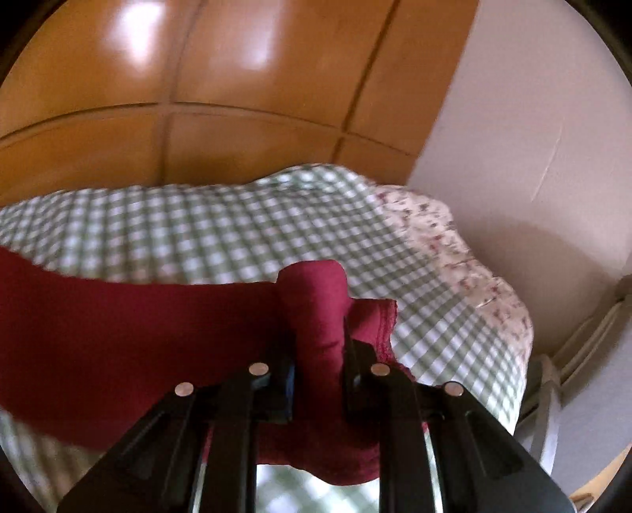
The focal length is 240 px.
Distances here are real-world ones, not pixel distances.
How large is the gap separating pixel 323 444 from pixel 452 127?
835 millimetres

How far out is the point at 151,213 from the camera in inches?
9.74

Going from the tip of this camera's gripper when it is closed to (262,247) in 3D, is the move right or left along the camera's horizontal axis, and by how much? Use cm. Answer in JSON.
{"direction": "left", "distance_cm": 6.5}

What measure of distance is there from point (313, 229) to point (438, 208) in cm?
39.0

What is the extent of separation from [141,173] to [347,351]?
415mm

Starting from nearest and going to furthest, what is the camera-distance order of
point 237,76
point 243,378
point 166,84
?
point 243,378 → point 166,84 → point 237,76

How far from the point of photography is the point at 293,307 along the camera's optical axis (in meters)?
0.108

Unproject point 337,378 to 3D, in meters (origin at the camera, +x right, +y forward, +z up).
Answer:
(0.008, 0.082, -0.041)

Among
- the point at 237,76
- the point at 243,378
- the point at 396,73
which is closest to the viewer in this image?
the point at 243,378

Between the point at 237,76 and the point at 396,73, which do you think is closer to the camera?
the point at 237,76

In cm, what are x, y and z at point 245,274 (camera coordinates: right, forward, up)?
(-7.3, 24.9, -1.0)

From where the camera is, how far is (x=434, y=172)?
0.688 metres

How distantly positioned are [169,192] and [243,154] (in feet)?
0.569

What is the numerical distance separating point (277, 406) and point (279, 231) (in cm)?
27.3

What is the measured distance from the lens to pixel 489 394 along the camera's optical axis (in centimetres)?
21.5

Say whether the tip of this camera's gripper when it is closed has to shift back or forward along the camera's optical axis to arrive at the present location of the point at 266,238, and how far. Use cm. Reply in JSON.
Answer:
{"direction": "forward", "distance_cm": 17.3}

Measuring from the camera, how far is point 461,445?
42mm

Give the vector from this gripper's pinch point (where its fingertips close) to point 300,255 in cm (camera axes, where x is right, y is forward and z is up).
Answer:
(-2.1, 17.2, 4.8)

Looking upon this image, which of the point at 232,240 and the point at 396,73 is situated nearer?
the point at 232,240

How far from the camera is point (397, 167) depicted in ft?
2.226

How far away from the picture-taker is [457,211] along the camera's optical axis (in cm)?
66.7

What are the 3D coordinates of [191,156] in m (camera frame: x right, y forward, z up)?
(-0.211, 0.346, 0.186)

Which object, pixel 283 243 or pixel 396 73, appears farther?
pixel 396 73

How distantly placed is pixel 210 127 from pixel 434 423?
0.444 metres

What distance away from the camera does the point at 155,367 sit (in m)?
0.111

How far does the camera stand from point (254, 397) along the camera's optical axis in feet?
0.216

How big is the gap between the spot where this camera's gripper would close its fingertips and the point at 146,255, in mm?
200
